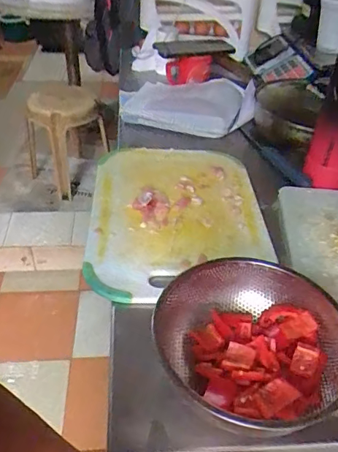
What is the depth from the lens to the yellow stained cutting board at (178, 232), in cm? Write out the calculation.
Edges: (83, 256), (276, 256)
Physical size across the line of sight: about 28.6 cm
Size in pixels = 276 - 83 = 193 px
Focal length: about 430 px
Distance from the camera = focal length * physical size / size in pixels = 430 * 28.6 / 193 = 63.7 cm
